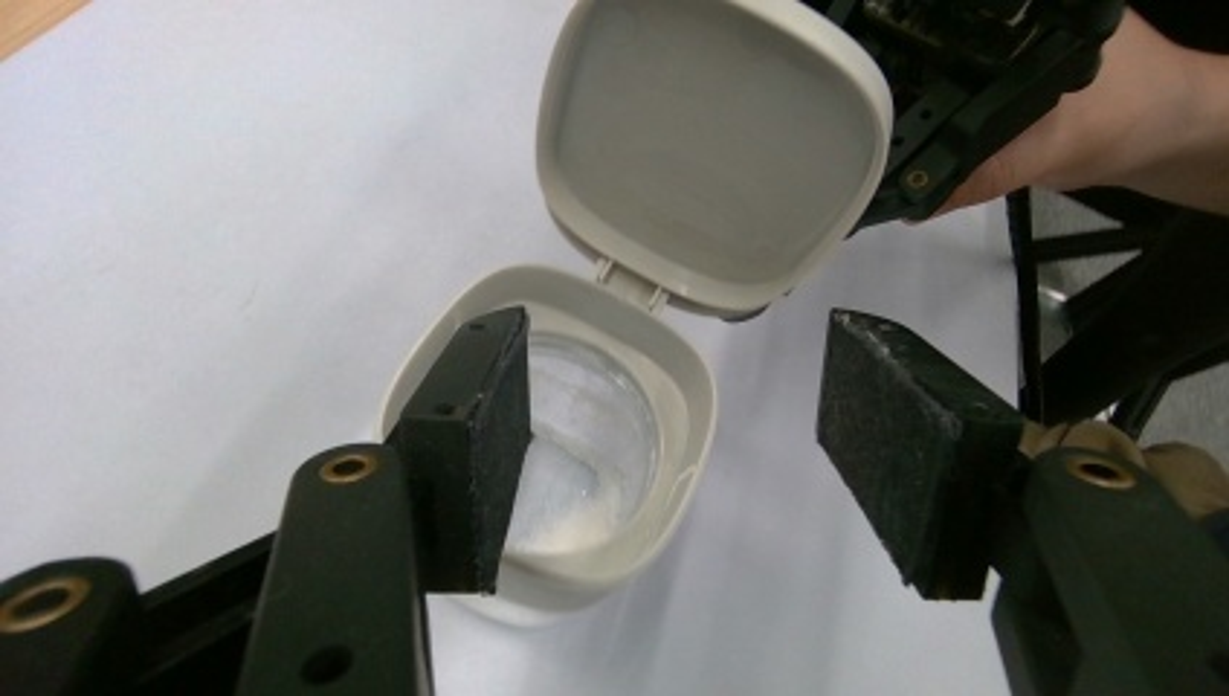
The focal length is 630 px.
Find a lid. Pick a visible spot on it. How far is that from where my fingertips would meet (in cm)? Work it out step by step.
Where the fingertips would meet: pixel (671, 384), depth ≈ 11.2 cm
Lid: pixel (714, 120), depth ≈ 14.0 cm
Ahead = object depth - fingertip depth = 14.0 - 11.2 = 2.8 cm
Right of the fingertips ≈ 1.2 cm
Down from the fingertips ≈ -5.7 cm
Distance = √(ahead² + right² + down²) = √(2.8² + 1.2² + (-5.7)²) = 6.5 cm
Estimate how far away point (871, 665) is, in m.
0.23
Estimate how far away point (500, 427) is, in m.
0.09
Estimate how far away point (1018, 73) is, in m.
0.17
